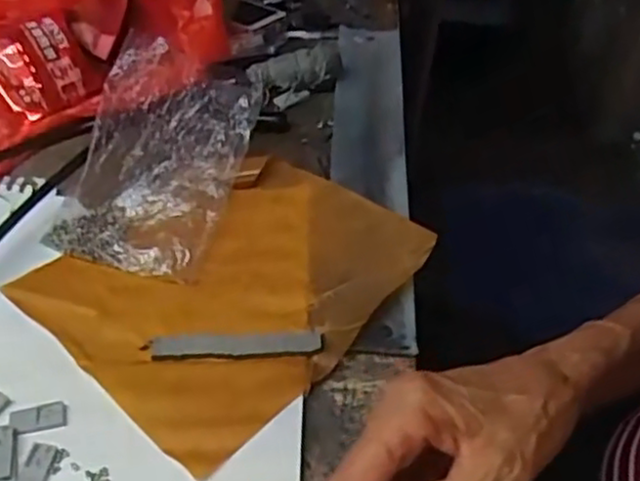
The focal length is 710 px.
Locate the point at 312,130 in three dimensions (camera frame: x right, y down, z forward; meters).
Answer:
(-0.007, -0.083, 0.535)

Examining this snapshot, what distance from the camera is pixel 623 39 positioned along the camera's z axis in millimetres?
1502

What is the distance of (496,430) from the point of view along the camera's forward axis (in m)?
0.273

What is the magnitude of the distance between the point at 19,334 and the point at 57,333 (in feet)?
0.076

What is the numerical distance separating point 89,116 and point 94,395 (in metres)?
0.243

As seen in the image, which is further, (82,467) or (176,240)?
(176,240)

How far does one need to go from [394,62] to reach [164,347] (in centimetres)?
31.7

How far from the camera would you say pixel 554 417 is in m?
0.281

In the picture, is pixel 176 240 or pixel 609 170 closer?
pixel 176 240

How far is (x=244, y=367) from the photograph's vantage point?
37.8 centimetres

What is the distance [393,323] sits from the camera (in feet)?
1.312

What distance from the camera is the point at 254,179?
0.475m

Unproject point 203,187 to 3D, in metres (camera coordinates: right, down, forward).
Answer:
(-0.077, -0.035, 0.459)

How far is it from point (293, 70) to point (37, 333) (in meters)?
0.276

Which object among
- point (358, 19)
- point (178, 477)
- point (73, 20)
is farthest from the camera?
point (358, 19)

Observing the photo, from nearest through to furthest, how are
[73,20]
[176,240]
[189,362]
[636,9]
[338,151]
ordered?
[189,362]
[176,240]
[338,151]
[73,20]
[636,9]

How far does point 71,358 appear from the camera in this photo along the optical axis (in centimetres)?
38.0

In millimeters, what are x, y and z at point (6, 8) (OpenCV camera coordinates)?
(-248, -183, 545)

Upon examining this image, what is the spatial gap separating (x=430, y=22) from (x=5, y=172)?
1.887 feet

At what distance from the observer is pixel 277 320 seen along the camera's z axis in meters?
0.403

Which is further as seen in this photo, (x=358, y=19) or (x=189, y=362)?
(x=358, y=19)

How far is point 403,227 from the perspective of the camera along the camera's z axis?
424mm

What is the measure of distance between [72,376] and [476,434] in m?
0.215
